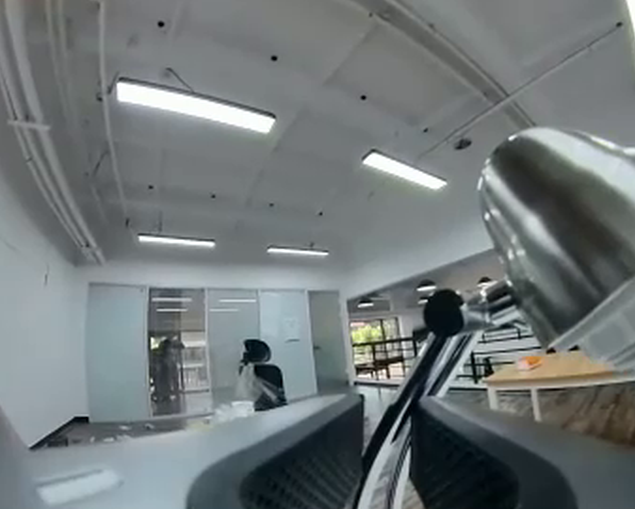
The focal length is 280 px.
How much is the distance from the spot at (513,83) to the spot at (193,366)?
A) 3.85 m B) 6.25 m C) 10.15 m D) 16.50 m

B)

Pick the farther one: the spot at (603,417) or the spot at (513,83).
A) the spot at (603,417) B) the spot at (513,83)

B)

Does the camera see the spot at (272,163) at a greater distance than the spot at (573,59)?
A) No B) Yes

B)

